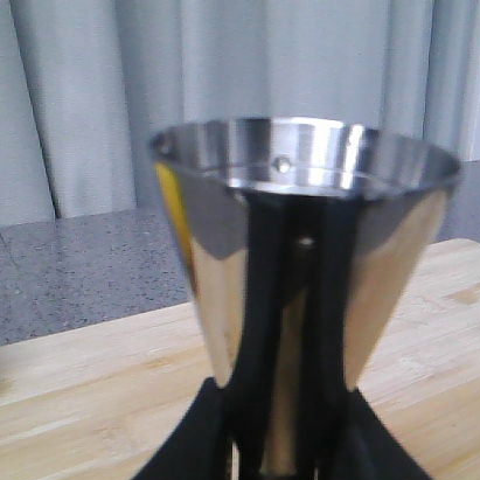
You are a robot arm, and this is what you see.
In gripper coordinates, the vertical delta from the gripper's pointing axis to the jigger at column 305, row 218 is 53 millimetres up.
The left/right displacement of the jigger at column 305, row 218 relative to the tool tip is 3 millimetres to the right.
